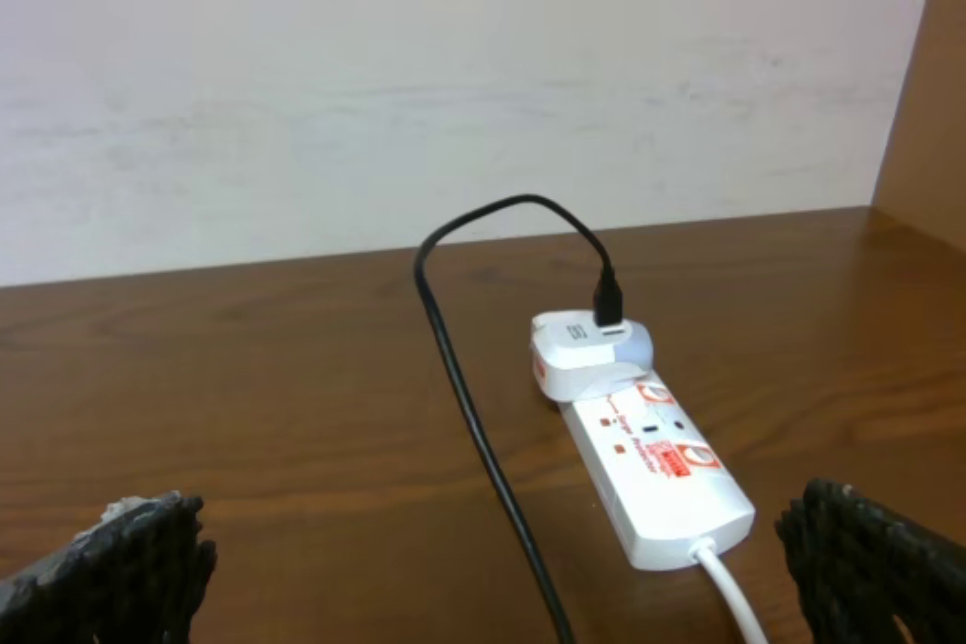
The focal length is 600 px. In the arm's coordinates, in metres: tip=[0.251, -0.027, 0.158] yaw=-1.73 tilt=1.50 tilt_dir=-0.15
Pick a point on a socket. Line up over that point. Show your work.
Socket: at (661, 465)
Where the gripper would land: below the image
Error right in the image: about 0.085 m
Error up in the image: about 0.165 m
Image right, in the arm's axes = (cos(yaw), sin(yaw)) = (cos(-1.73), sin(-1.73)) = (-0.159, -0.987)
Image up, in the arm's axes = (-sin(yaw), cos(yaw)) = (0.987, -0.159)
Move = error right * image right + error up * image up = 0.085 * (-0.159, -0.987) + 0.165 * (0.987, -0.159) = (0.149, -0.110) m
Target = tip + move = (0.251, -0.027) + (0.149, -0.110) = (0.400, -0.137) m
Length of the move = sqrt(0.149^2 + (-0.110)^2) = 0.185 m
Lined up already (within 0.02 m)? 0.185 >= 0.02, so no
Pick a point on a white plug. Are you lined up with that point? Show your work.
White plug: at (580, 348)
Where the gripper would land: below the image
Error right in the image: about 0.052 m
Error up in the image: about 0.231 m
Image right, in the arm's axes = (cos(yaw), sin(yaw)) = (cos(-1.73), sin(-1.73)) = (-0.159, -0.987)
Image up, in the arm's axes = (-sin(yaw), cos(yaw)) = (0.987, -0.159)
Move = error right * image right + error up * image up = 0.052 * (-0.159, -0.987) + 0.231 * (0.987, -0.159) = (0.220, -0.088) m
Target = tip + move = (0.251, -0.027) + (0.220, -0.088) = (0.471, -0.115) m
Length of the move = sqrt(0.220^2 + (-0.088)^2) = 0.237 m
Lined up (within 0.02 m)? 0.237 >= 0.02, so no
